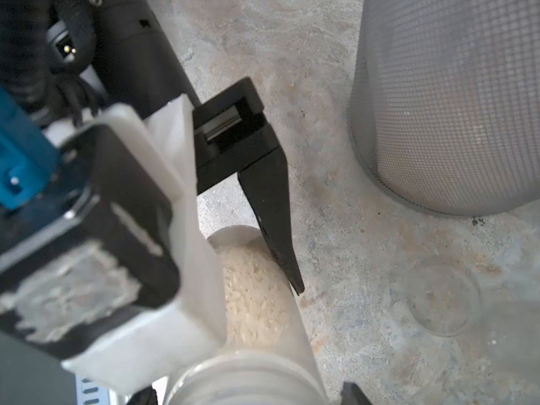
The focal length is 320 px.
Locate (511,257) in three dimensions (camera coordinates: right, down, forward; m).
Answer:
(0.236, 0.052, 0.340)

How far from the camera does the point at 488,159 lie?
226 millimetres

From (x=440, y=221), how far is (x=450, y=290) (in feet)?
0.214

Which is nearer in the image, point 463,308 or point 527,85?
point 527,85

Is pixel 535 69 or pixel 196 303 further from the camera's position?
pixel 535 69

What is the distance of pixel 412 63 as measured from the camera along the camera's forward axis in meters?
0.193

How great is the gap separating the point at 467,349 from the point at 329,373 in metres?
0.133

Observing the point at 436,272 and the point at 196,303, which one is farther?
the point at 436,272

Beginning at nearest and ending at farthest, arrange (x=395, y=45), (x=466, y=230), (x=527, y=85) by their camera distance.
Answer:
(x=527, y=85) → (x=395, y=45) → (x=466, y=230)

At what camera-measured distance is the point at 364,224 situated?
36.2cm

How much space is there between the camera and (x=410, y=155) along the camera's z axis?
0.272 metres

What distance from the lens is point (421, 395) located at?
317 millimetres

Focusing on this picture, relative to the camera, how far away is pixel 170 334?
65 mm

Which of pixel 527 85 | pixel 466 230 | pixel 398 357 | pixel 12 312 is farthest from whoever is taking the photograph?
pixel 466 230

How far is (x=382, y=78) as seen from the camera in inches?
9.04

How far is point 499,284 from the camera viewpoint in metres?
0.335

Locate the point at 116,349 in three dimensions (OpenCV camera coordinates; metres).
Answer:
(-0.032, 0.028, 0.063)

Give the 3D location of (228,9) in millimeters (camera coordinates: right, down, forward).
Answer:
(-61, -250, 456)

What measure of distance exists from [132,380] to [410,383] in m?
0.327

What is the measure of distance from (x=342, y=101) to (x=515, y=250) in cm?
22.9

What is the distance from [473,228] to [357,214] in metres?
0.113

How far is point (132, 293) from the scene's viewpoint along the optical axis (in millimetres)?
57

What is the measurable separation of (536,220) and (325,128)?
0.228 metres
